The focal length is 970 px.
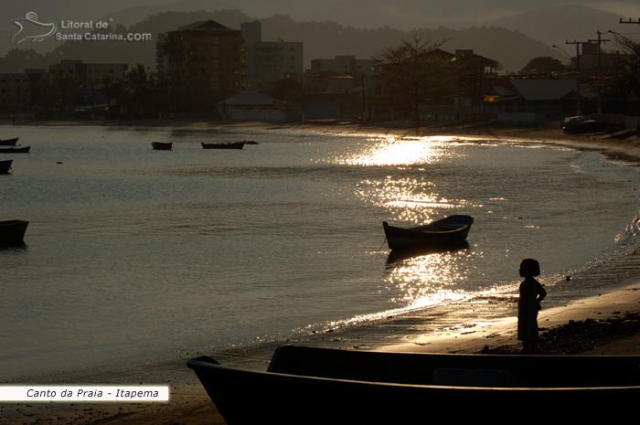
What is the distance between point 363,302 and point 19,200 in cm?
4286

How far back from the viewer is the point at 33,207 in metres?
58.1

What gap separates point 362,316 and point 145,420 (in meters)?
10.2

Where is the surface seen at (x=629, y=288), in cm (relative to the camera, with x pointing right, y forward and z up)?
(774, 2431, -190)

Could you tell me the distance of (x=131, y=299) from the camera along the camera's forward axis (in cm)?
2758

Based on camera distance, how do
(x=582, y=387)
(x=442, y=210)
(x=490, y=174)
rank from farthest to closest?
(x=490, y=174) > (x=442, y=210) > (x=582, y=387)

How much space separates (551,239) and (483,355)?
2691 cm

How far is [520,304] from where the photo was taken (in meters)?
16.2

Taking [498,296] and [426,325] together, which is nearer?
[426,325]

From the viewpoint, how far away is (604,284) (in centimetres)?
2570

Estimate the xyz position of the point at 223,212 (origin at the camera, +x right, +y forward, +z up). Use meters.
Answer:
(-5.22, 52.56, 0.00)

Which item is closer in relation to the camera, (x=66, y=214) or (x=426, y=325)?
(x=426, y=325)

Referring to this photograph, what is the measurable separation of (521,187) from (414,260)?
1212 inches

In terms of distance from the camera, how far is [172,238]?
4144 cm

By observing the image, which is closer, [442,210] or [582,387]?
[582,387]

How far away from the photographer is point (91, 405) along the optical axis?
1536 cm

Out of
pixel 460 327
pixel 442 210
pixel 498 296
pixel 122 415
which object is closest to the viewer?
pixel 122 415

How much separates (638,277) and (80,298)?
613 inches

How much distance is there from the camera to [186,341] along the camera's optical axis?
21.9 meters

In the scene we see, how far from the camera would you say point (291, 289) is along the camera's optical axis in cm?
2836

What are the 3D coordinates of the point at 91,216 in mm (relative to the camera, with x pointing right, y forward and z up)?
(-12156, 51781, -195)

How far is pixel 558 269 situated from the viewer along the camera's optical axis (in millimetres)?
30219

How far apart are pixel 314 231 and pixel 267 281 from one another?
41.5ft
